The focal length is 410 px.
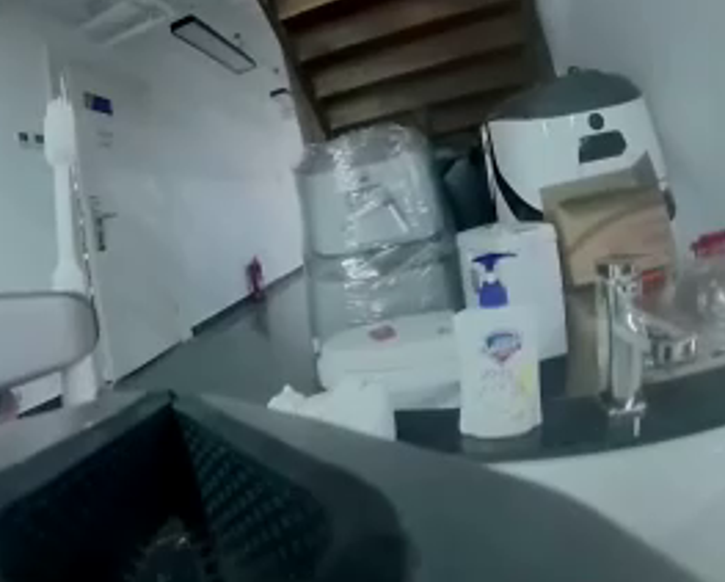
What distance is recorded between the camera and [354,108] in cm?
235.5

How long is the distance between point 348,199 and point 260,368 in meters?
1.243

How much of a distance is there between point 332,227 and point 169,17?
6.264 feet

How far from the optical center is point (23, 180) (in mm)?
1525

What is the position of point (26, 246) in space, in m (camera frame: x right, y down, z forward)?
(-1.579, -0.150, 1.551)

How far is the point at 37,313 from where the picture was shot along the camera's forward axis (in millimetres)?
100

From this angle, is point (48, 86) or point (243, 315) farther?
point (243, 315)

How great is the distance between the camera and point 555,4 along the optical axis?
1826mm

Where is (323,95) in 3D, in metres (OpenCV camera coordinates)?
(-0.160, -1.059, 2.154)

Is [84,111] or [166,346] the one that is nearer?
[84,111]

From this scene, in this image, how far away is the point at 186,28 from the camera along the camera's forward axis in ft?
7.237

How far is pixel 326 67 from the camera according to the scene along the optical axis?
6.907 ft

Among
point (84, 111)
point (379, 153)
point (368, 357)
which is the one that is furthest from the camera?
point (84, 111)

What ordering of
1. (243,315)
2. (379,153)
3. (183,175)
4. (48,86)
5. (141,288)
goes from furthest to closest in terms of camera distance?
1. (243,315)
2. (183,175)
3. (141,288)
4. (48,86)
5. (379,153)

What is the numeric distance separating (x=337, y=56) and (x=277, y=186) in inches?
110.12

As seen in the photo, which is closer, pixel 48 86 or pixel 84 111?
pixel 48 86

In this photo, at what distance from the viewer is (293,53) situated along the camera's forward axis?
1911 mm

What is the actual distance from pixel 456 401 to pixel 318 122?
67.75 inches

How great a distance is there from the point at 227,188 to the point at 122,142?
1.371 metres

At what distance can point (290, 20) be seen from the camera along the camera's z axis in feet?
5.866

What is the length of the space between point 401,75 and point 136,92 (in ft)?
6.002

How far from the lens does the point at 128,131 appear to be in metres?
2.302

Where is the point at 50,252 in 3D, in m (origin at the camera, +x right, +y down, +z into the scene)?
(-1.548, -0.139, 1.709)
